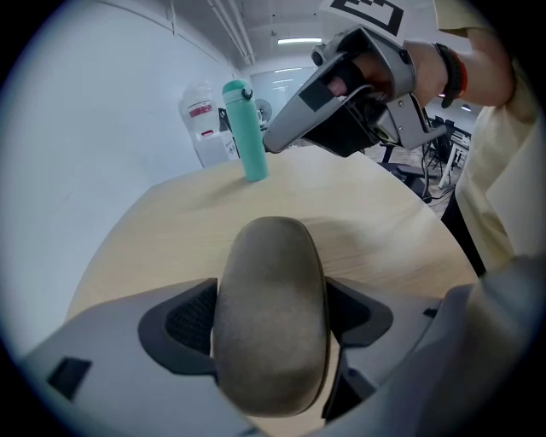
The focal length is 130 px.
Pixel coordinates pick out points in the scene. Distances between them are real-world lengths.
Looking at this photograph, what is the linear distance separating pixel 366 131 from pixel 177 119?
4.655ft

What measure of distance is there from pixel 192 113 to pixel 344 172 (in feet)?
4.48

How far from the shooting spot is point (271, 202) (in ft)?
0.85

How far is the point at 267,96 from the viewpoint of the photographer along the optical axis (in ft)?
11.59

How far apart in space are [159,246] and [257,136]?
0.33m

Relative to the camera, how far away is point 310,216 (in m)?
0.21

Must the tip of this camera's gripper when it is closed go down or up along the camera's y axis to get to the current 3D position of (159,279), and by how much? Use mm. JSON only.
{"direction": "down", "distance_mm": 53}

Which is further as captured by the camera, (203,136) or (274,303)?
(203,136)

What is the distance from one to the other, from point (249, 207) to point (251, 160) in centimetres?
13.3

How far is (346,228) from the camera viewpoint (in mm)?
182

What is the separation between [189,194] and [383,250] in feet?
1.62

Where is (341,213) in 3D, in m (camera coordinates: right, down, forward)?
(0.117, -0.005, 0.205)

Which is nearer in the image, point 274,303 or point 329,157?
point 274,303

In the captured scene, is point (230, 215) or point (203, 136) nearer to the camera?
point (230, 215)

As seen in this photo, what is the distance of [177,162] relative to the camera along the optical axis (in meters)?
0.88

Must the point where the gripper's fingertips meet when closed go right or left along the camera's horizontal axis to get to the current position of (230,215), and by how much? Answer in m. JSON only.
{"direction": "left", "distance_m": 0.093}

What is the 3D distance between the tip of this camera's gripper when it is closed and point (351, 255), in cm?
10.1

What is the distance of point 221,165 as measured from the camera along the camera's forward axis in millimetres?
534

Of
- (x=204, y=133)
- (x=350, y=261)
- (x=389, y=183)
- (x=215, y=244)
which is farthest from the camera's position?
(x=204, y=133)

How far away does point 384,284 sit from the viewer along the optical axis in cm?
11.2

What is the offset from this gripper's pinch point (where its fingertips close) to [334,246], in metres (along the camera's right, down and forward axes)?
(0.077, -0.013, 0.055)

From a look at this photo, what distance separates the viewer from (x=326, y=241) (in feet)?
0.56

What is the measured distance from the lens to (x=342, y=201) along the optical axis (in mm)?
227

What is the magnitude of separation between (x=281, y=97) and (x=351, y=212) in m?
5.34

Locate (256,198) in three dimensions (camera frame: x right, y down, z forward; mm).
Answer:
(-36, -40, 281)

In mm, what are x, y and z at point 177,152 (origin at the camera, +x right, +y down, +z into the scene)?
(-790, -537, 870)

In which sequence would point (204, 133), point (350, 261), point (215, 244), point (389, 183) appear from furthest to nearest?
point (204, 133) > point (389, 183) > point (215, 244) > point (350, 261)
